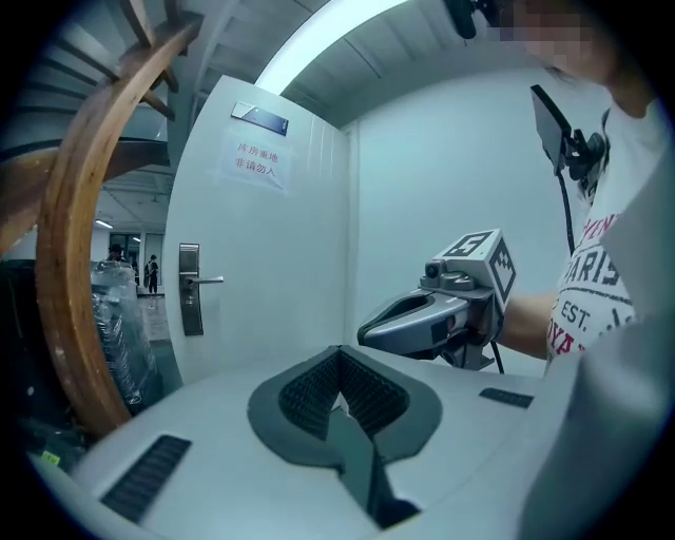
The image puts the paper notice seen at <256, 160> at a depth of 24 inches.
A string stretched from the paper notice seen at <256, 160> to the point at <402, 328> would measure 33 inches.
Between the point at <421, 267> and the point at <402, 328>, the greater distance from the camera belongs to the point at <421, 267>.
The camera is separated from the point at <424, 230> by 29 inches.
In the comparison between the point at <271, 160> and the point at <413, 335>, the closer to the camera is the point at <413, 335>.
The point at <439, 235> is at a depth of 27 inches.
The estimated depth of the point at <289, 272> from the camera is 30 inches.
